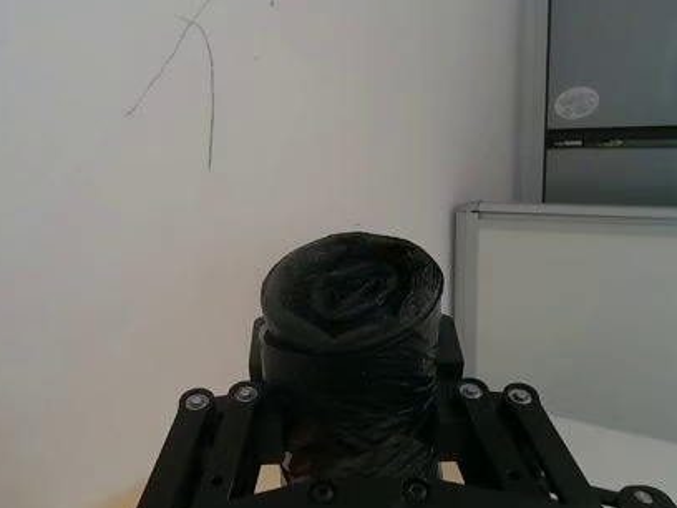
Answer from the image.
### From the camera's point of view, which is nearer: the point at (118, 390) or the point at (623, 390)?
point at (118, 390)

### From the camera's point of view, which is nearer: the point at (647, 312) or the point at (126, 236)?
point at (126, 236)

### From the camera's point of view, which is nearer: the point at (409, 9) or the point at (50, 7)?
point at (50, 7)

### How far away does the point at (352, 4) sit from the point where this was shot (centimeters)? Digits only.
58.2

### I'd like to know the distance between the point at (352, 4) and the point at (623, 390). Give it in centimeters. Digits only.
52.8

